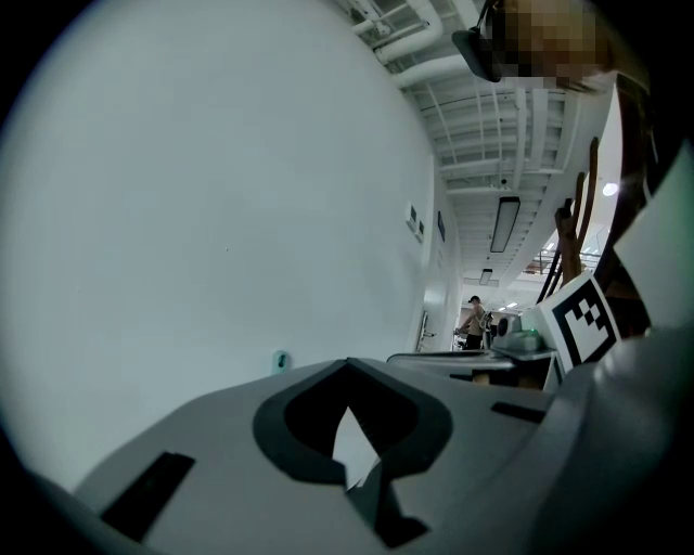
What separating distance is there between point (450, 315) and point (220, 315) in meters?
2.60

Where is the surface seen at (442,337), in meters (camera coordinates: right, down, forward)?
(1.156, 0.722, 1.737)

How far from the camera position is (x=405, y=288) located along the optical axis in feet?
2.04

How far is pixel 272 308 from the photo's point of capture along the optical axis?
23.3 centimetres

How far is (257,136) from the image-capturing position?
0.18 meters

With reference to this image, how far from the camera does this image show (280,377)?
7.5 cm

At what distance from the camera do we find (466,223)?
207.4 cm

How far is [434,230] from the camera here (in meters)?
0.94

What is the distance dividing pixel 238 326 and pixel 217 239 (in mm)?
118

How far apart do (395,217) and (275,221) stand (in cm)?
41.3

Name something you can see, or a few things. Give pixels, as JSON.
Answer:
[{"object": "person", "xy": [475, 323]}]

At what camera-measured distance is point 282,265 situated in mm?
241

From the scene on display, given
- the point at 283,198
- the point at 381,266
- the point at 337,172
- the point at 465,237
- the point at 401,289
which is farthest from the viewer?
the point at 465,237

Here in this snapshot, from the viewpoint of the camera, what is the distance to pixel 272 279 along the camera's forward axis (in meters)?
0.23

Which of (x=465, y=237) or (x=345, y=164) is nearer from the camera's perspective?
(x=345, y=164)

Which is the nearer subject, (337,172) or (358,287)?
(337,172)

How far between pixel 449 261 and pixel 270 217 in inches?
69.67

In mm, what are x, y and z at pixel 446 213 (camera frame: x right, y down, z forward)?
(909, -593, 1304)
